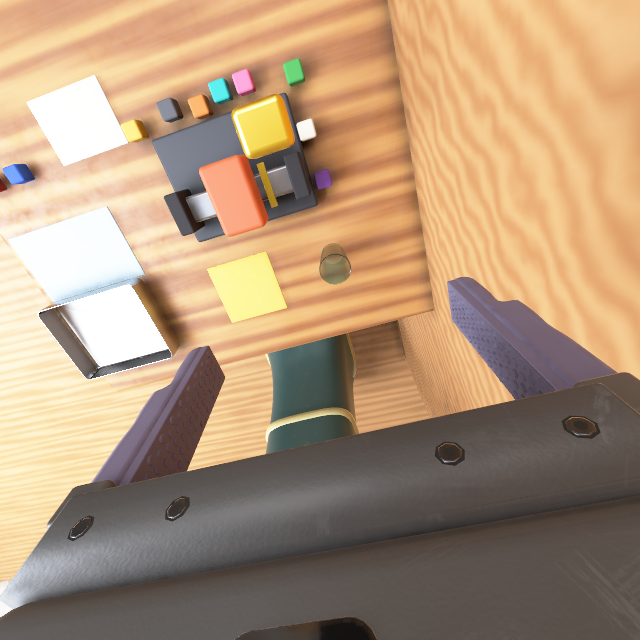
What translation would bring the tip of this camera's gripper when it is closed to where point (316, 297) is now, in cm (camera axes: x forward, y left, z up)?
(55.0, 1.1, 5.4)

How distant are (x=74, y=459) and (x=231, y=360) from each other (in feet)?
6.396

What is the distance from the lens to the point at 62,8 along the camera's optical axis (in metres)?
0.489

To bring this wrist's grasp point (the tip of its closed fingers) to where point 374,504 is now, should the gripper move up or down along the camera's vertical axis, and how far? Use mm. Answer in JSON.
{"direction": "down", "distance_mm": 23}

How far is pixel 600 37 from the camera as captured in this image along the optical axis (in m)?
0.172

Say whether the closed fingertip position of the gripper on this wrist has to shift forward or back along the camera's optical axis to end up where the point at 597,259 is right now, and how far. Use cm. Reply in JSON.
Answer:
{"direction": "forward", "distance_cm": 6.2}

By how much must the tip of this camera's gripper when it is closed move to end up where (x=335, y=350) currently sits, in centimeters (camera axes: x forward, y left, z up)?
(104.9, -5.3, -10.6)

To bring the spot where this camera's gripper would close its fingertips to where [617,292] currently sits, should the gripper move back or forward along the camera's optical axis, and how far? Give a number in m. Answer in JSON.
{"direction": "forward", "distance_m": 0.053}

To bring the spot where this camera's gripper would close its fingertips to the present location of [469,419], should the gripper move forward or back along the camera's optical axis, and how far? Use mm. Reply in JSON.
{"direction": "back", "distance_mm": 93}

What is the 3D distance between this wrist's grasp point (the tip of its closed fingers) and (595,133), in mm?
197

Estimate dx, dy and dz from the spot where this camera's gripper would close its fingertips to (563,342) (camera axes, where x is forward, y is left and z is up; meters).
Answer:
(-0.065, -0.061, 0.000)

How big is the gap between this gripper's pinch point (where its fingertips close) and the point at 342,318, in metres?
0.575

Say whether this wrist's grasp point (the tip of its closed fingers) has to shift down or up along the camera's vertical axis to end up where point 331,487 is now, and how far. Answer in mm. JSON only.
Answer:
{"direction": "down", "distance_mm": 23}

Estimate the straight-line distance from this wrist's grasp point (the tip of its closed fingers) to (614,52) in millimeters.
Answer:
203

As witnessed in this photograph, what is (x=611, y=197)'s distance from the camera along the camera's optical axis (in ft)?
0.627

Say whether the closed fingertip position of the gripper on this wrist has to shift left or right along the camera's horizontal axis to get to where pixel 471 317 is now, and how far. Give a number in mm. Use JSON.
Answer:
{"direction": "right", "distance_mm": 52}

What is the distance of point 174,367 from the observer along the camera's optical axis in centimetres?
78.2

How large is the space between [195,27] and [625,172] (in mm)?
602

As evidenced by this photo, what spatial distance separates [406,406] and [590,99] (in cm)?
179.2

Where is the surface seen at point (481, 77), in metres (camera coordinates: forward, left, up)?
(0.293, -0.144, 0.216)
